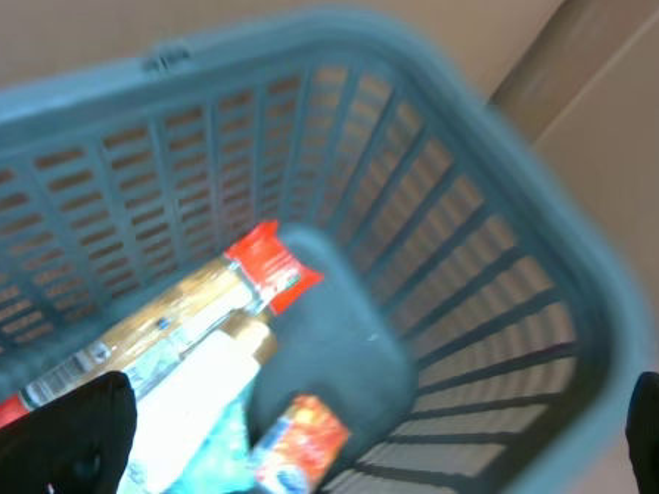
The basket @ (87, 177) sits 266 mm from the gripper's fingertips.
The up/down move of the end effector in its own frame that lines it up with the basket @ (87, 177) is 26 mm down.
